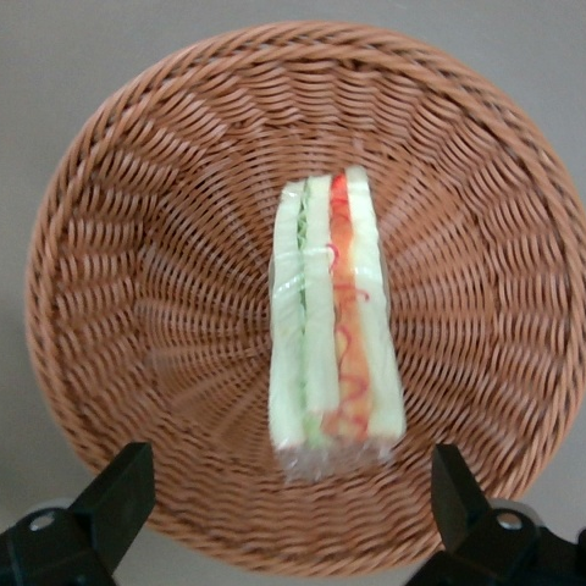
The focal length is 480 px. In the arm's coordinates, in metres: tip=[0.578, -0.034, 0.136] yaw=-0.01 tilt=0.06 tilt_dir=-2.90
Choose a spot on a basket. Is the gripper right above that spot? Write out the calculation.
Basket: pixel (148, 271)
Where the gripper would land: (298, 443)
Error right in the image ≈ -0.103 m
Error up in the image ≈ 0.047 m
Image right, in the arm's axes = (cos(yaw), sin(yaw)) = (cos(-0.01), sin(-0.01)) = (1.000, -0.010)
Image up, in the arm's axes = (-sin(yaw), cos(yaw)) = (0.010, 1.000)
Move = error right × image right + error up × image up = -0.103 × (1.000, -0.010) + 0.047 × (0.010, 1.000) = (-0.103, 0.048) m
Target = tip + move = (0.578, -0.034) + (-0.103, 0.048) = (0.475, 0.014) m
Length of the move = √((-0.103)² + 0.048²) = 0.114 m
Lined up (within 0.02 m)? 0.114 ≥ 0.02, so no
